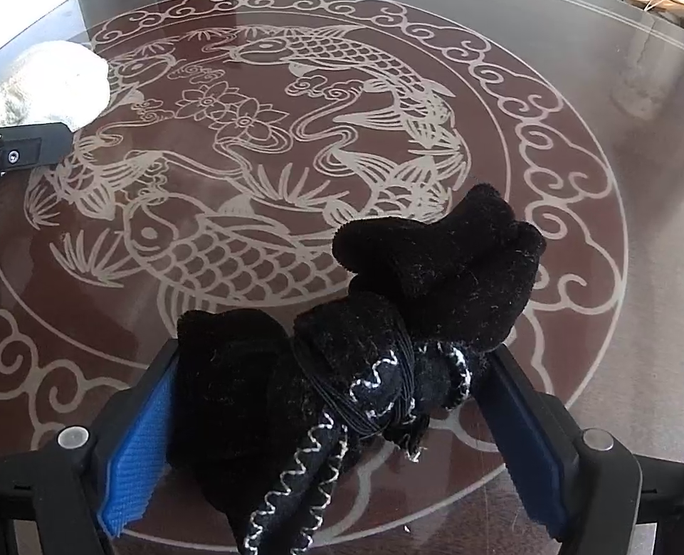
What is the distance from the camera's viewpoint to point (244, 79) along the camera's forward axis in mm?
202

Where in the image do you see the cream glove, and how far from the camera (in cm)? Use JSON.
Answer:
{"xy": [50, 87], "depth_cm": 14.9}

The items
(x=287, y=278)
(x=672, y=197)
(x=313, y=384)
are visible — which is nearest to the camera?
(x=313, y=384)

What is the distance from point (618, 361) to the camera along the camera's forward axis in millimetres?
126

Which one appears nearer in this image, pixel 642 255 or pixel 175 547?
pixel 175 547

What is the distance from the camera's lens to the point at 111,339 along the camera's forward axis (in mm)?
126

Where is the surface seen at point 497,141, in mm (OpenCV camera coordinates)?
(70, -60, 181)

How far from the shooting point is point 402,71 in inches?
8.22

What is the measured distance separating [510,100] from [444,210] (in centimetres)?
9.2

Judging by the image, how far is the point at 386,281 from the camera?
10.8cm

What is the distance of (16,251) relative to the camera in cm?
14.2

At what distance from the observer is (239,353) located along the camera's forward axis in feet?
0.33

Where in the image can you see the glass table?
(648, 187)

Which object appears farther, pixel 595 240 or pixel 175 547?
pixel 595 240

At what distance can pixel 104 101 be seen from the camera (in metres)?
0.17

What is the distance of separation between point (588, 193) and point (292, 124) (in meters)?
0.13

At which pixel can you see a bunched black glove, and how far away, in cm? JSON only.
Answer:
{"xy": [384, 336], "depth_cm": 9.3}

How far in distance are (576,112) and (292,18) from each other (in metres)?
0.18

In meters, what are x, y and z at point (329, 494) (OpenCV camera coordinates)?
(-0.003, 0.047, 0.086)

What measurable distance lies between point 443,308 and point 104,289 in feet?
0.36
